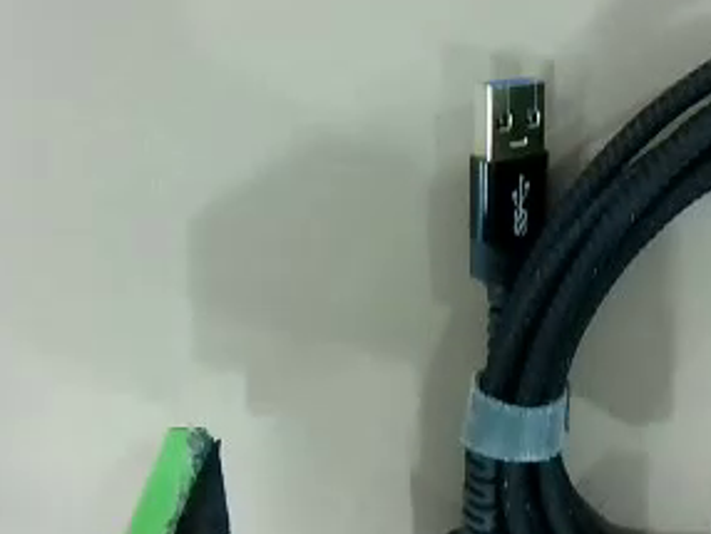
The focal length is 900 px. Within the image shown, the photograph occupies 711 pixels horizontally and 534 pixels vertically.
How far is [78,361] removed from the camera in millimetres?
176

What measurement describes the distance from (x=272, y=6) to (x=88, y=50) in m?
0.035

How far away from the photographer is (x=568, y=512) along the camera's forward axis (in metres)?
0.154

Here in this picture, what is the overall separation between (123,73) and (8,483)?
97 mm

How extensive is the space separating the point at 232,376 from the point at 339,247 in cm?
3.4

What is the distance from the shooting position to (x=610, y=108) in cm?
14.5

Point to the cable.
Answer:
(525, 331)

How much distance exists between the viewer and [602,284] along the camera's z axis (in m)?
0.137

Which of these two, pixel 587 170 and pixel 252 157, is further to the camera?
pixel 252 157

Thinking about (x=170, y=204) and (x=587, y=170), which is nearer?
(x=587, y=170)

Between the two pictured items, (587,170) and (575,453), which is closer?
(587,170)

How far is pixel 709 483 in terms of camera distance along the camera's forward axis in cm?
16.7

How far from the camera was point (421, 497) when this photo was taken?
175 millimetres

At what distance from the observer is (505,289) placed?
144mm

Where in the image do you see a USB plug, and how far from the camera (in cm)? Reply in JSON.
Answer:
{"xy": [508, 147], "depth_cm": 13.8}

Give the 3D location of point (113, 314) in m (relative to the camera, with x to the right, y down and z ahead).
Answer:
(-0.047, 0.010, 0.171)

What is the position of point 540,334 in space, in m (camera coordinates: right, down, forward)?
(0.029, 0.011, 0.139)

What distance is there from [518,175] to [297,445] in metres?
0.072

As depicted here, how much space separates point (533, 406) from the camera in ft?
0.465
